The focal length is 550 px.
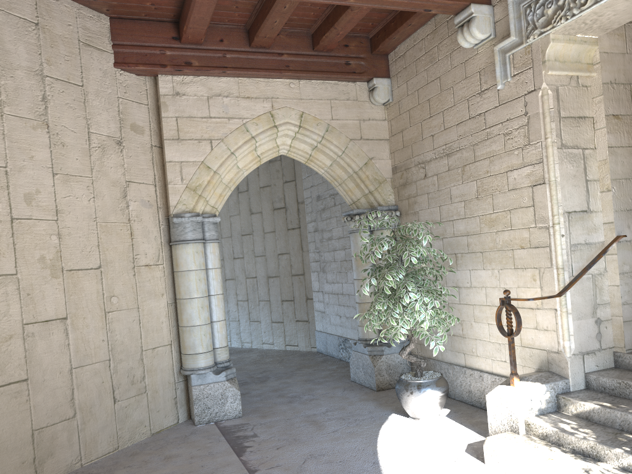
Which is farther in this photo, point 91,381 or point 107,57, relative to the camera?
point 107,57

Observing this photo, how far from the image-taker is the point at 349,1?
11.7ft

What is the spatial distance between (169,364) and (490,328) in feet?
8.60

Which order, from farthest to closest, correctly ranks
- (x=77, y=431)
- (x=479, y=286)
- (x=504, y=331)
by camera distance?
(x=479, y=286), (x=77, y=431), (x=504, y=331)

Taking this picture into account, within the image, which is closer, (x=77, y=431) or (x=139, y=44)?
(x=77, y=431)

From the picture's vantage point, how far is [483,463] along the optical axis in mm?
3206

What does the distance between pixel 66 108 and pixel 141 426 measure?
96.1 inches

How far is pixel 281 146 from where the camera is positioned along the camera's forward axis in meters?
5.08

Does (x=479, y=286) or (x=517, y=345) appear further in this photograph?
(x=479, y=286)

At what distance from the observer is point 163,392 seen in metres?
4.52

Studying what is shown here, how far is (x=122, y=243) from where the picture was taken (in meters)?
4.25

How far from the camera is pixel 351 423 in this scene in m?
4.22

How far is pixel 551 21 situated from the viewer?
3.33 metres

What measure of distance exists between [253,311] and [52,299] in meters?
4.91

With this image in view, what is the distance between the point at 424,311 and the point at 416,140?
177 centimetres

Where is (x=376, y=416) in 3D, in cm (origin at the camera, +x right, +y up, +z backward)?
(48, -122, -434)

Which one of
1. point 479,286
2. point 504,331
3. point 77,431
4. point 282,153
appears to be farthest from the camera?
point 282,153

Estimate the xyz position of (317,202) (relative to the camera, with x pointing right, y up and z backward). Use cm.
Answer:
(2, 79, -722)

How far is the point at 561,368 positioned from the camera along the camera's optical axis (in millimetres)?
3498

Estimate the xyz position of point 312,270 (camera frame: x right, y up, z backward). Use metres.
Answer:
(-0.05, -0.11, -7.61)

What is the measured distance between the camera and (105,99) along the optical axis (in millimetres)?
4216

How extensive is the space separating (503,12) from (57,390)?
3942mm

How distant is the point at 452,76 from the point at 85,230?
3024 mm
